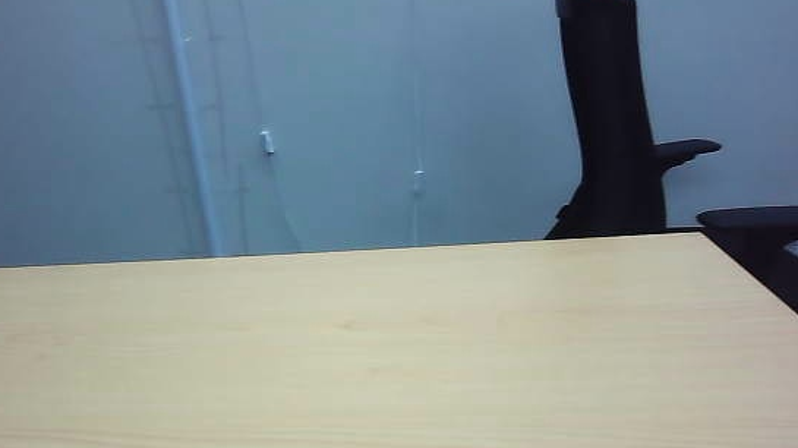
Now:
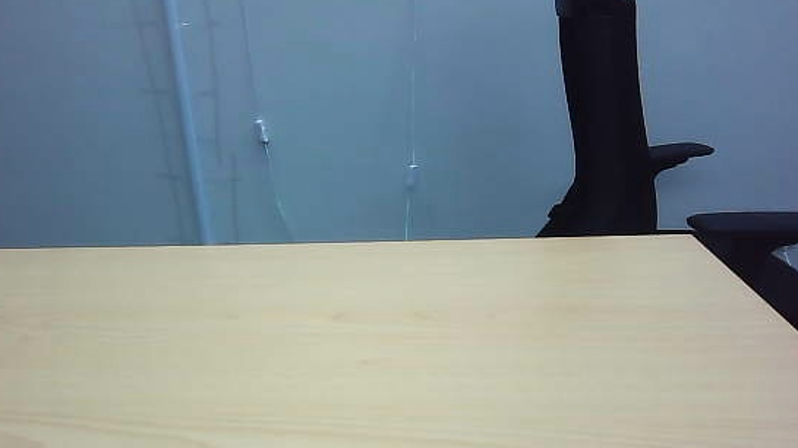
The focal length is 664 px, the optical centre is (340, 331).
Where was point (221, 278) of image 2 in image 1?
[229, 290]
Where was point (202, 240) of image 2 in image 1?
[212, 253]
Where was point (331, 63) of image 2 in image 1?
[334, 73]
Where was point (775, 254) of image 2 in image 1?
[787, 248]
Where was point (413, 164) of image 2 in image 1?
[419, 170]
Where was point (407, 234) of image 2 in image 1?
[416, 241]
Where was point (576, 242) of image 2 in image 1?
[583, 243]
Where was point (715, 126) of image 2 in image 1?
[721, 123]
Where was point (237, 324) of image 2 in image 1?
[245, 335]
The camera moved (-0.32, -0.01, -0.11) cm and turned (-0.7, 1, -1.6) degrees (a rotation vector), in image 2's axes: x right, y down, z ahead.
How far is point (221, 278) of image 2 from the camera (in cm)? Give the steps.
Match in image 1: (229, 290)
Lens distortion: small
Without the rotation = (229, 290) rotated by (0.7, -1, 1.6) degrees = (218, 278)
Parallax in x = 218 − 221 = -3 px, too small to triangulate
Depth by eye ≈ 66.7 cm
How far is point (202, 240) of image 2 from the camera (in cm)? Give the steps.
Match in image 1: (212, 253)
Lens distortion: small
Without the rotation = (212, 253) rotated by (0.7, -1, 1.6) degrees = (202, 241)
Parallax in y = 241 − 240 = 1 px, too small to triangulate
Depth by eye ≈ 213.2 cm
